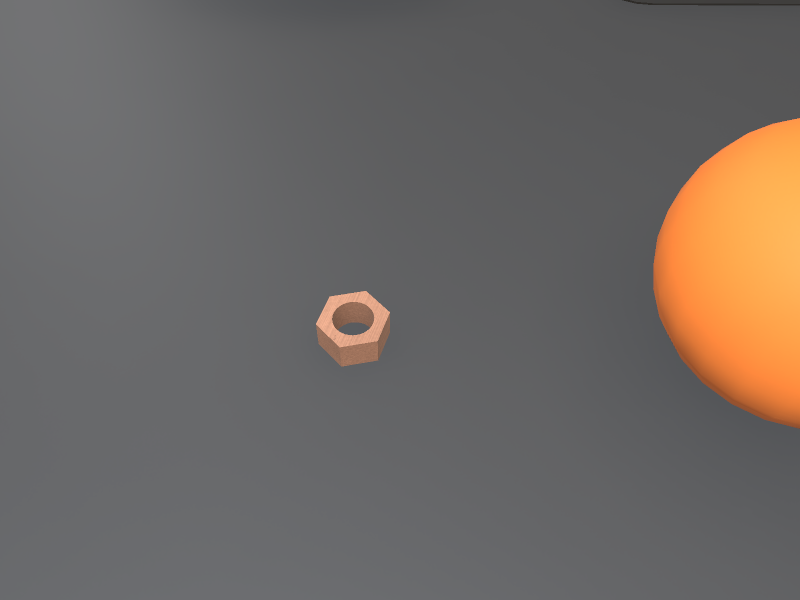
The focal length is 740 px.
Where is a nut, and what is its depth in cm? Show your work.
Location: (352, 313)
Endpoints: (317, 334), (389, 323)
Apparent size = sqrt((389 - 317)**2 + (334 - 323)**2) = 73 px
True size ~ 2.1 cm
Distance = focal length * true size / apparent size = 740 * 2.1 / 73 = 21.3 cm
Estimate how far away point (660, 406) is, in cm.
21.4
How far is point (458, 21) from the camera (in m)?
0.341
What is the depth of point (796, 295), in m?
0.163
